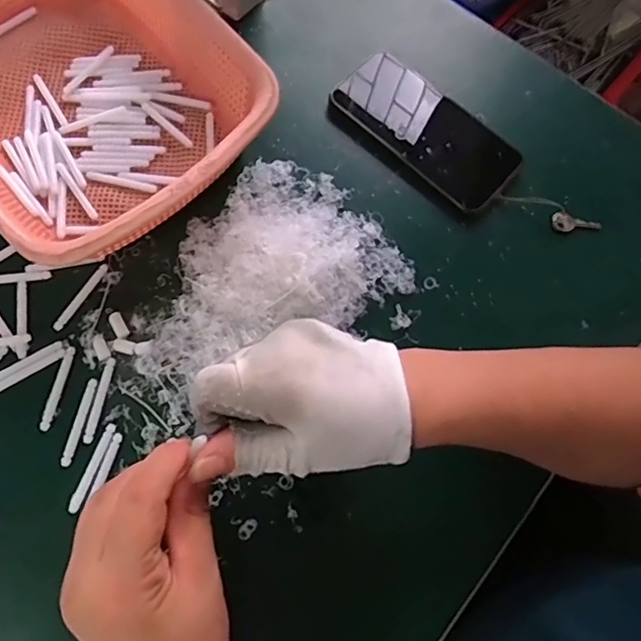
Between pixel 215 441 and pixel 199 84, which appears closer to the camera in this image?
pixel 215 441

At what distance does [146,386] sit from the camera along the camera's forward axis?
1.223 ft

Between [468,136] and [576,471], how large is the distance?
26.1 cm

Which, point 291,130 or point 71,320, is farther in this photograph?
point 291,130

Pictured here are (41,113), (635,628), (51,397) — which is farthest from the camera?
(41,113)

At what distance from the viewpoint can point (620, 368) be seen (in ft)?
1.113

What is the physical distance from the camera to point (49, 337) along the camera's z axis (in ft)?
1.222

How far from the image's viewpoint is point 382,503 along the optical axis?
42.6 cm

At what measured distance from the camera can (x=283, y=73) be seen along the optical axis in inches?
17.55

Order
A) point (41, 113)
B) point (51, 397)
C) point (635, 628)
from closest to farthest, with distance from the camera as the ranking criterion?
point (635, 628)
point (51, 397)
point (41, 113)

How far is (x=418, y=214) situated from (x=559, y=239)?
114mm

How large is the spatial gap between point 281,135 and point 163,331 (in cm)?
19.4

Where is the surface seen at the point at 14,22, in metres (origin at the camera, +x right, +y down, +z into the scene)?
(-0.273, -0.265, 0.421)

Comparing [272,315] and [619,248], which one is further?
[619,248]

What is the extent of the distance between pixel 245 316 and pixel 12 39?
0.333 meters

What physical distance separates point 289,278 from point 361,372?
0.111m

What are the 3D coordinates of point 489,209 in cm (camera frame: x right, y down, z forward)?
(13.5, -9.2, 43.2)

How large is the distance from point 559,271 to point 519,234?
4.2cm

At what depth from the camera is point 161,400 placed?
1.217ft

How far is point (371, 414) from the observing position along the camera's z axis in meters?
0.275

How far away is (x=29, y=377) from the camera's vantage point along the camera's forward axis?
0.364 meters

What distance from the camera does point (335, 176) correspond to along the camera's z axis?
16.74 inches

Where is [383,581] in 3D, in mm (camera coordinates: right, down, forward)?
(44, 188, 411)
